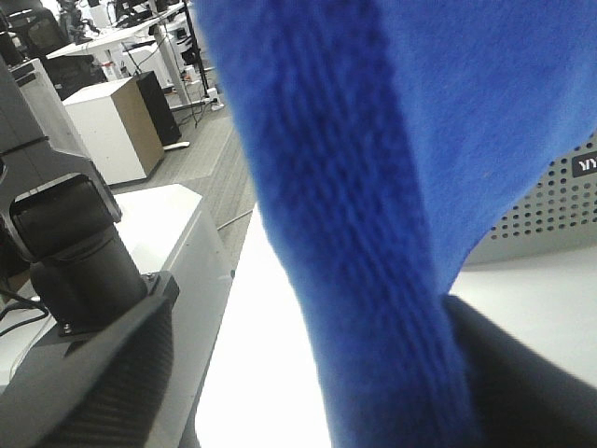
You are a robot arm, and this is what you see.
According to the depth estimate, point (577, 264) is 43cm from the camera.
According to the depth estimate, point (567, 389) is 8cm from the camera.
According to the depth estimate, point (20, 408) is 7cm from the camera.
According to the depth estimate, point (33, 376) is 49cm from the camera.
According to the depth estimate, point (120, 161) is 234cm from the camera.
